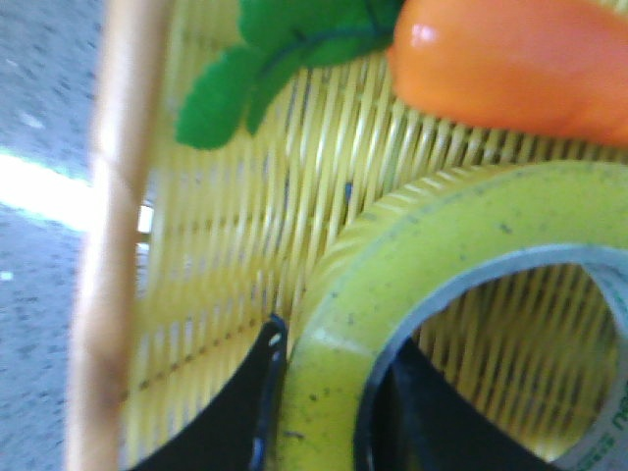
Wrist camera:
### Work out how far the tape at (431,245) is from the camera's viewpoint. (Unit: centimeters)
8.5cm

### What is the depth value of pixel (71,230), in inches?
6.8in

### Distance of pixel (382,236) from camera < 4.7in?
Yes

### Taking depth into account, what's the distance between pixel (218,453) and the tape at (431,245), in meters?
0.048m

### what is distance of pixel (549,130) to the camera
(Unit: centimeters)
14.3cm

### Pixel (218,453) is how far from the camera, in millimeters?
67mm

